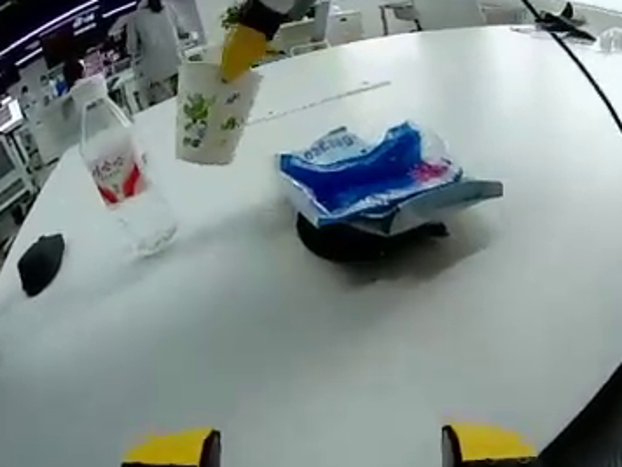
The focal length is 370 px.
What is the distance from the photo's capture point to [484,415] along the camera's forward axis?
154 mm

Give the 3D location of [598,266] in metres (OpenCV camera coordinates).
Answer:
(0.208, 0.019, 0.208)

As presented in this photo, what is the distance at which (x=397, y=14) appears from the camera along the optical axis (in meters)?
2.781

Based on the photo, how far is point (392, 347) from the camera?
0.664 ft

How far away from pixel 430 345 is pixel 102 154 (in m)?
0.289

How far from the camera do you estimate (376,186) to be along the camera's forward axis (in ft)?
0.900

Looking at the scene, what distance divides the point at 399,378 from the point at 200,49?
3.388m

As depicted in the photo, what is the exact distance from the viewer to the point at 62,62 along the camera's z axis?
243.7 cm

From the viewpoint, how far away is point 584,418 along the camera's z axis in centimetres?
13.3

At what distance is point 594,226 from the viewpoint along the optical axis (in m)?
0.241

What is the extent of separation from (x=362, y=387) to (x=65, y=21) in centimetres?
364.4

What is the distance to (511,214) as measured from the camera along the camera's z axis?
0.275 m

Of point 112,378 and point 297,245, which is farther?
point 297,245

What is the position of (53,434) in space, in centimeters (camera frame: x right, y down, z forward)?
(-19.1, 13.8, 18.8)

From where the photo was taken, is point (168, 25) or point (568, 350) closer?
point (568, 350)

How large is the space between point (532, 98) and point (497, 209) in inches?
13.81

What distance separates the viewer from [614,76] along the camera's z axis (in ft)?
1.986

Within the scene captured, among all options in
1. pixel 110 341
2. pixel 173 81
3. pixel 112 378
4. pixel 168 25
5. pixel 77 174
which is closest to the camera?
pixel 112 378

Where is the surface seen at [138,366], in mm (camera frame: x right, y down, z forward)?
(-123, 90, 228)

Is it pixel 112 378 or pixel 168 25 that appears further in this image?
pixel 168 25

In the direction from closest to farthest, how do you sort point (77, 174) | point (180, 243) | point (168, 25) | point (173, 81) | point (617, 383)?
point (617, 383) → point (180, 243) → point (77, 174) → point (168, 25) → point (173, 81)

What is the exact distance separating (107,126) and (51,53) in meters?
3.332

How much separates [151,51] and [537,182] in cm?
289.8
